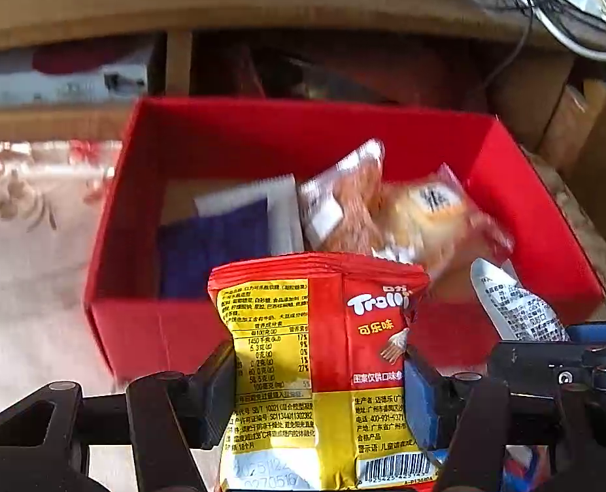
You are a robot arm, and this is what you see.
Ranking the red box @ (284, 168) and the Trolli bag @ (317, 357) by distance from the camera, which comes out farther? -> red box
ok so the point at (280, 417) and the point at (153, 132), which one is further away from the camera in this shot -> point at (153, 132)
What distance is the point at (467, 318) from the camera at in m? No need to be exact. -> 0.23
